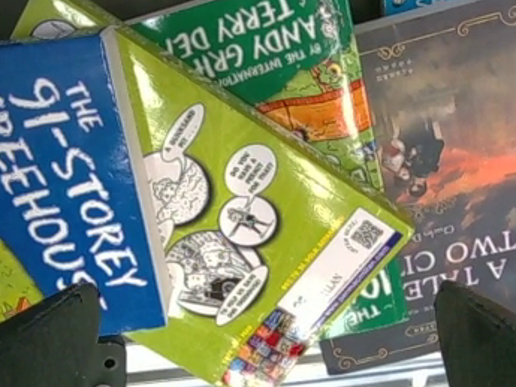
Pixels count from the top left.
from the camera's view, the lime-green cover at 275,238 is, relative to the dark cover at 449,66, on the left.
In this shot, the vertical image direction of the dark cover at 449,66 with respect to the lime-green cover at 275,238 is up.
